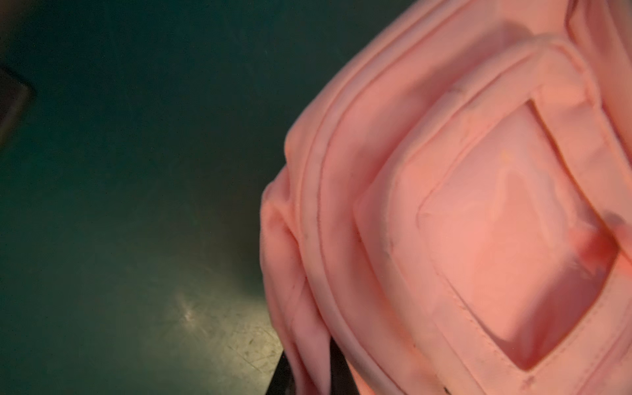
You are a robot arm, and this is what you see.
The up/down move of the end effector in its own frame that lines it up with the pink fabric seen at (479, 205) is 0.043 m up.
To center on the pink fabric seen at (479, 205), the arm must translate right.
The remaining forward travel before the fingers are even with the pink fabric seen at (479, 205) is 0.024 m.
